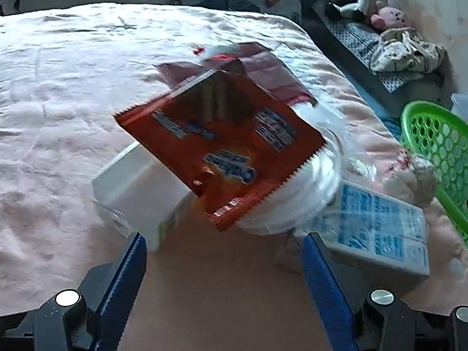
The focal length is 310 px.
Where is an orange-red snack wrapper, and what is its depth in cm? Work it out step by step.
Position in the image: (223, 134)
Edge pixels: (174, 173), (262, 89)
Size in the image = sqrt((262 - 174)**2 + (173 - 89)**2) = 122 px
Real size ~ 7.7 cm
Distance = focal length * real size / size in the image = 310 * 7.7 / 122 = 19.6 cm
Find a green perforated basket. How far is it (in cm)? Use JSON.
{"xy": [466, 165], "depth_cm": 42.4}
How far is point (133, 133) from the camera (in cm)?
19.4
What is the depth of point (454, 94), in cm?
65.4
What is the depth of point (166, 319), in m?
0.164
